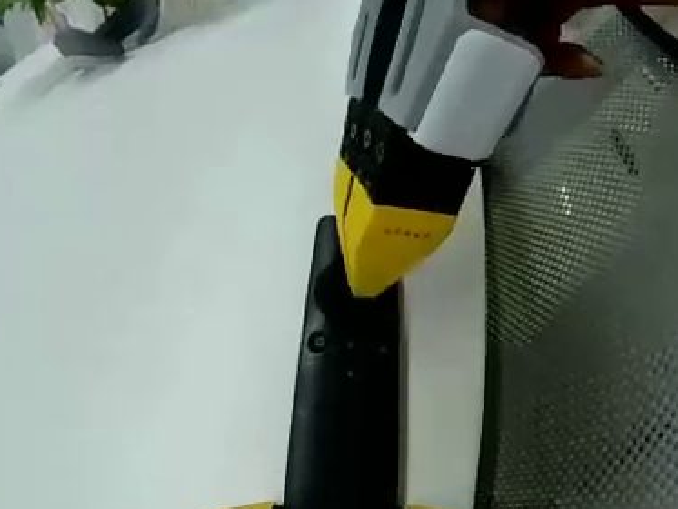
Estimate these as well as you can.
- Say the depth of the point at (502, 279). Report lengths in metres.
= 0.178
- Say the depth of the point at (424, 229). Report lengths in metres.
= 0.117
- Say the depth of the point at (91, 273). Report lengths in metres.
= 0.185
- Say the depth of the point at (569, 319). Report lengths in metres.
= 0.143
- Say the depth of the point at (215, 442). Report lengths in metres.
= 0.129
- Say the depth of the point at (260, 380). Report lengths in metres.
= 0.146
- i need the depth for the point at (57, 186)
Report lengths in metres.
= 0.244
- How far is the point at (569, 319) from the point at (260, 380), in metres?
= 0.134
